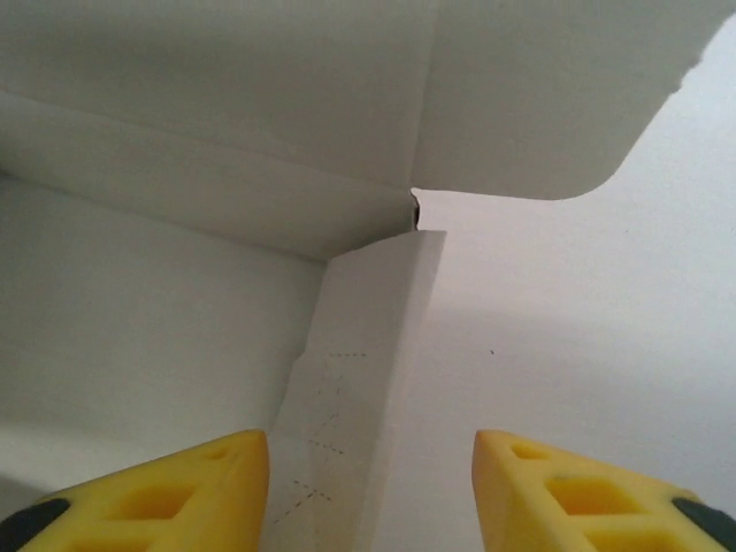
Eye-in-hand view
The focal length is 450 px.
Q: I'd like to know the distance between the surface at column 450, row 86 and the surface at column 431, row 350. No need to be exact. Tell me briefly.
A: Around 8cm.
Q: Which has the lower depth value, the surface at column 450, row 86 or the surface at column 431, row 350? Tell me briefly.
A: Going with the surface at column 450, row 86.
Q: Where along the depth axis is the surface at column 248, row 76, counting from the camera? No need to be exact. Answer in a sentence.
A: I'd say 7cm.
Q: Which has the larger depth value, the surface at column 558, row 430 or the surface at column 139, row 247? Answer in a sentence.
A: The surface at column 139, row 247 is farther.
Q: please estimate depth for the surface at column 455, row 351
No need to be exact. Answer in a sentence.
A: I'd say 13cm.
